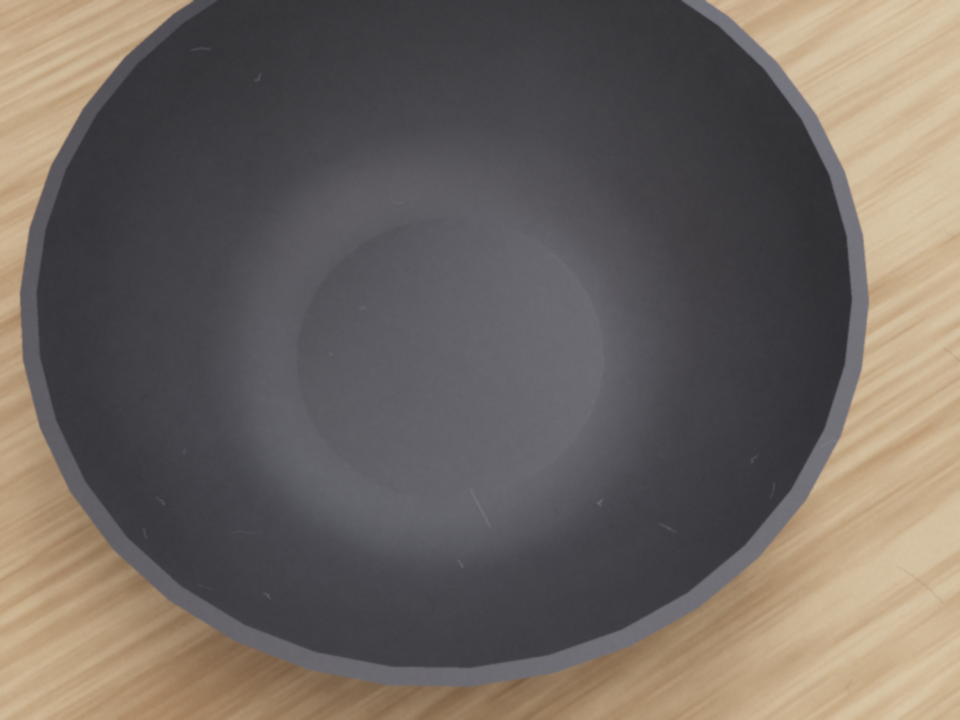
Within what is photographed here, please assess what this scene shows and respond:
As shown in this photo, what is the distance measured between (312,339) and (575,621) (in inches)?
3.40

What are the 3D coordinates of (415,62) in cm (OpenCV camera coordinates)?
(-1.3, -6.2, 32.4)

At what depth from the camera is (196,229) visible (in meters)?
0.31

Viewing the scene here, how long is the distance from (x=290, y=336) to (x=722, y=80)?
10.0 cm

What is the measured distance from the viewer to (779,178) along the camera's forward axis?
0.978ft

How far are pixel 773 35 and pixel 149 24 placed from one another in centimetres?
14.1

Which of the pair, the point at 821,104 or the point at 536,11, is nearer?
the point at 536,11

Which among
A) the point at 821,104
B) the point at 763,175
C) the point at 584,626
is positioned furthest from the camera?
the point at 821,104

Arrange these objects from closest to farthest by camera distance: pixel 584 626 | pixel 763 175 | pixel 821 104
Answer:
pixel 584 626
pixel 763 175
pixel 821 104

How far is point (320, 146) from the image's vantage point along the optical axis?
32.6 cm

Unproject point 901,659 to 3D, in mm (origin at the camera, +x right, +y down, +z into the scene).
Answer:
(80, 57, 295)

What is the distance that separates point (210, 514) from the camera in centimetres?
28.8

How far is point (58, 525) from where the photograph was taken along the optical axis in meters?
0.31

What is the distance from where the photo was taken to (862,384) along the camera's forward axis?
1.040ft

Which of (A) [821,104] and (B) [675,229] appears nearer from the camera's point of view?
(B) [675,229]

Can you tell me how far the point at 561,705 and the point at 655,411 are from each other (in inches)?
2.36

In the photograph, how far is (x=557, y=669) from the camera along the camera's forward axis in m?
0.25

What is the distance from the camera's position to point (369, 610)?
28.0 centimetres

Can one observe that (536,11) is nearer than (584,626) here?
No

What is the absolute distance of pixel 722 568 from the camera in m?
0.26

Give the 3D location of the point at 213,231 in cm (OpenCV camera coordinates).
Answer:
(-5.4, -2.6, 31.7)

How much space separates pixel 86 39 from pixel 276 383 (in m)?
0.10

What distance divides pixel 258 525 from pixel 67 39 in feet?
0.43
